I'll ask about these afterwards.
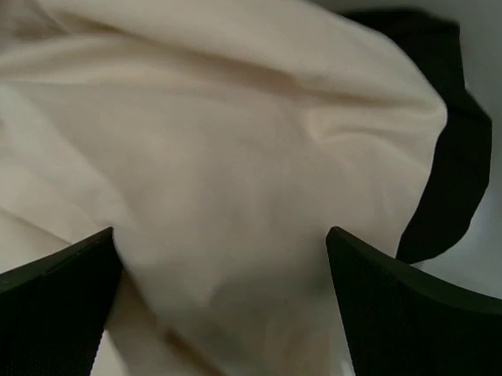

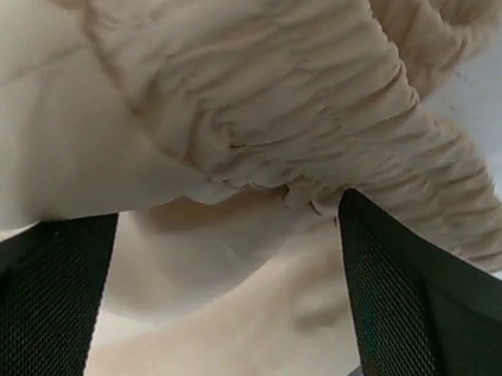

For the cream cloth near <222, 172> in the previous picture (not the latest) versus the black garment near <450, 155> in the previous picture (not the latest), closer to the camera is the cream cloth.
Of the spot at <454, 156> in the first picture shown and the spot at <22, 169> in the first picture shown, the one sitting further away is the spot at <454, 156> in the first picture shown.
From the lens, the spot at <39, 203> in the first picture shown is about 14.3 cm away.
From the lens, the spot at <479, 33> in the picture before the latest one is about 27.2 cm away.
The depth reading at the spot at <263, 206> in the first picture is 15.2 cm.
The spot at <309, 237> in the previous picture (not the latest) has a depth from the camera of 15.9 cm.
